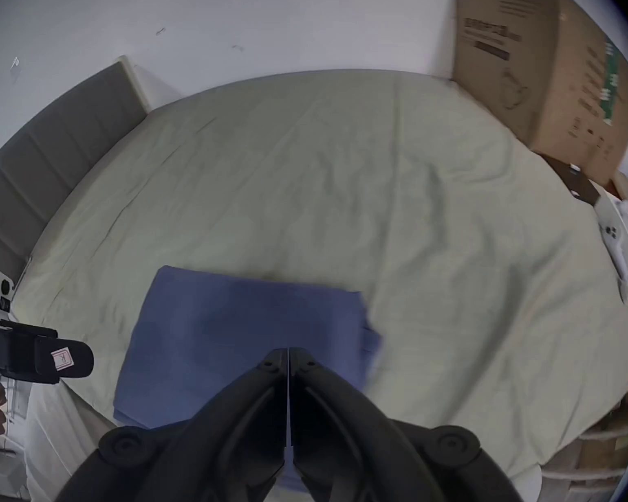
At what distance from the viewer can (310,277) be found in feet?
0.801

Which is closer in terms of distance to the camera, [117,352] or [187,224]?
[117,352]

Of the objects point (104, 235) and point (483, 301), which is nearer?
point (483, 301)

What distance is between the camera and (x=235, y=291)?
7.68 inches

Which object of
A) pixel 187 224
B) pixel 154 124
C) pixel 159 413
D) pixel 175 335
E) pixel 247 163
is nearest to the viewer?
pixel 159 413

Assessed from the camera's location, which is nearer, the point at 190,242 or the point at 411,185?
the point at 190,242

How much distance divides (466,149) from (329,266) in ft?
1.260

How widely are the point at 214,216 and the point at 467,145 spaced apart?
19.63 inches

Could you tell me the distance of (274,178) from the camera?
1.136 ft

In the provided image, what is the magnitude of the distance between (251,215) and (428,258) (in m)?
0.230

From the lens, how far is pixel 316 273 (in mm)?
247

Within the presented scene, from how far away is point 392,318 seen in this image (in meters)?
0.212

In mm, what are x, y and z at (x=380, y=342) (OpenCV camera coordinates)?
(61, 81, 193)

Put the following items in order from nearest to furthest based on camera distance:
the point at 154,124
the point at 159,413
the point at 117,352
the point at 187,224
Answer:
the point at 159,413
the point at 117,352
the point at 187,224
the point at 154,124

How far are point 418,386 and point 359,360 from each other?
70 millimetres

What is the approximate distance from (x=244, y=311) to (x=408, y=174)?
303 millimetres

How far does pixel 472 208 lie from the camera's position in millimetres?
285

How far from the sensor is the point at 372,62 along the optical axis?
0.755 meters

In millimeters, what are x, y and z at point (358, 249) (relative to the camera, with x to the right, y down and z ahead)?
(50, -1, 259)

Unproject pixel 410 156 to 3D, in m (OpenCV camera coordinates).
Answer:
(0.167, -0.160, 0.358)

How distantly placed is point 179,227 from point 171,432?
1.065 ft

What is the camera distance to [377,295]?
22.6 centimetres

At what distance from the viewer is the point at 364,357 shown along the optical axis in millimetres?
175
